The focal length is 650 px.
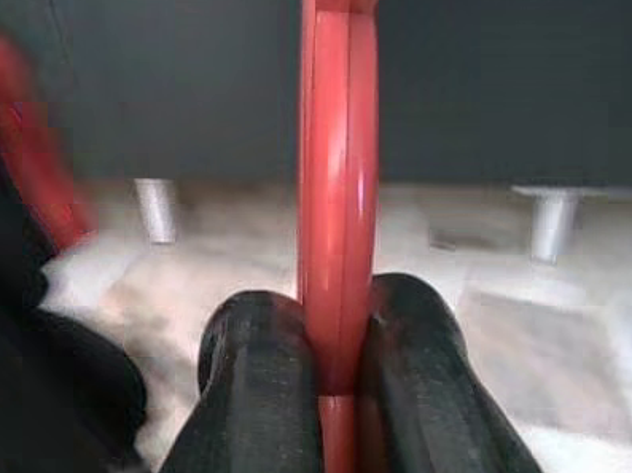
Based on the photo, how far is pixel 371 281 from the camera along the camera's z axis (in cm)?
9.5

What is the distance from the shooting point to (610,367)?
0.980 m

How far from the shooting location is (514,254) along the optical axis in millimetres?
1181

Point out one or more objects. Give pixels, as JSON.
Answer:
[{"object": "red hanger", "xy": [336, 139]}]

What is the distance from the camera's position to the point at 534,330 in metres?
1.042

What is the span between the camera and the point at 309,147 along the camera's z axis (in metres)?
0.085

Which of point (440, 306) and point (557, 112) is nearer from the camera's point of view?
point (440, 306)

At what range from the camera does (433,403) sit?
0.066 m

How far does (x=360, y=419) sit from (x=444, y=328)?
1.6 centimetres

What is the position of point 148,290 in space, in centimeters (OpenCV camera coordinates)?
(-30.6, 9.8, 115.0)

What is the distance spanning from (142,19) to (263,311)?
0.871 metres

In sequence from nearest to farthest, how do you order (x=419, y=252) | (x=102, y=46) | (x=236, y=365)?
(x=236, y=365)
(x=102, y=46)
(x=419, y=252)

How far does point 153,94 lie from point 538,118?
0.551 meters

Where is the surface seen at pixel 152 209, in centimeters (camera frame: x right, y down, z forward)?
(-31.0, -5.1, 119.9)

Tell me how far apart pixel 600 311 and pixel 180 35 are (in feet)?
2.585

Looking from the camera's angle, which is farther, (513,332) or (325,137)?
(513,332)

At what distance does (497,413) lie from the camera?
0.222 feet

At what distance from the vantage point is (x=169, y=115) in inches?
37.82
